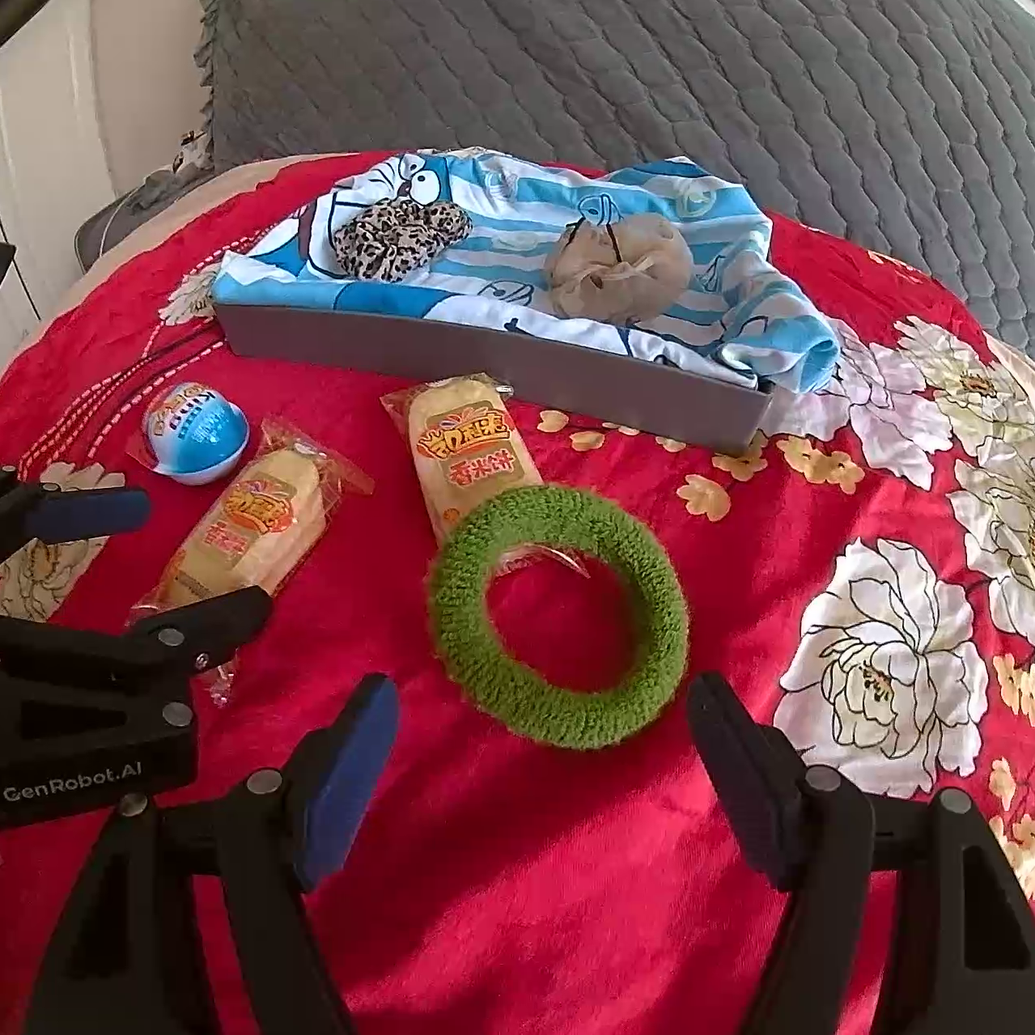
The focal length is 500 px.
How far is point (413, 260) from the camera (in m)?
0.258
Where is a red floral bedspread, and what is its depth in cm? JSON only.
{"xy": [882, 583], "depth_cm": 16.5}
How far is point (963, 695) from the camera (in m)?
0.140
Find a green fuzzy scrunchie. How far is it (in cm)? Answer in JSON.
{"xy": [562, 518], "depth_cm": 14.1}
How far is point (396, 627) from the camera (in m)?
0.159
